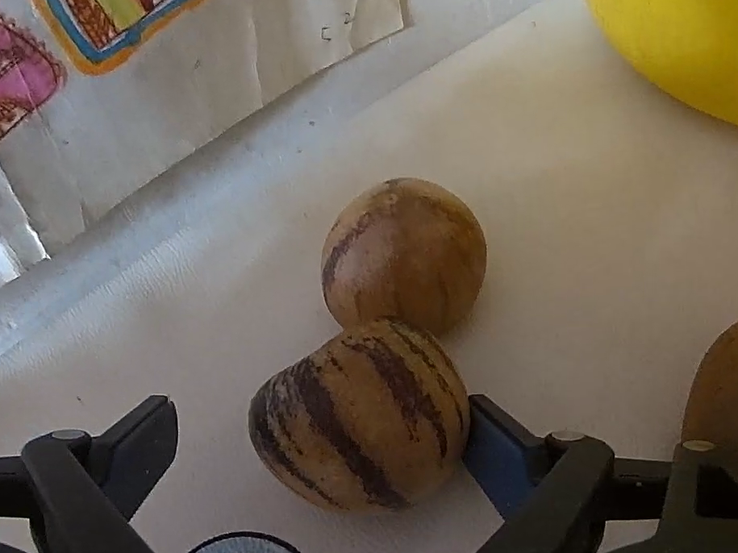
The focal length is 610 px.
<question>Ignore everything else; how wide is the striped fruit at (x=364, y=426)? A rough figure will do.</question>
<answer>5 cm</answer>
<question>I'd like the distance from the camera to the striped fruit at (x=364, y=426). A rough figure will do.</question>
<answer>12 cm</answer>
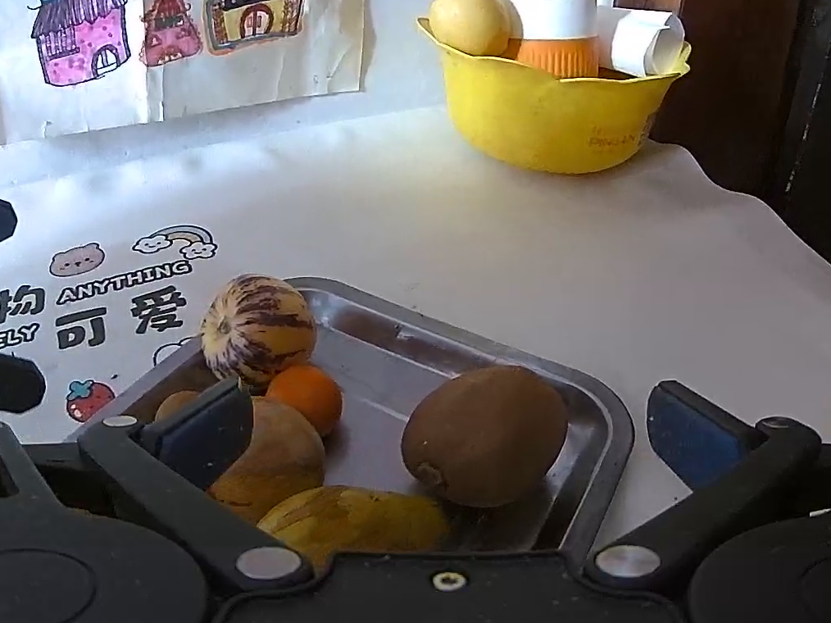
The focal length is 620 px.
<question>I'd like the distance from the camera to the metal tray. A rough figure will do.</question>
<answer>30 cm</answer>
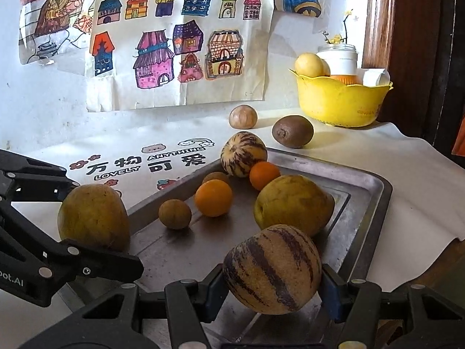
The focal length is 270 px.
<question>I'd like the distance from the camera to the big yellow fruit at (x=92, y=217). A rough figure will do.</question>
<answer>14 cm</answer>
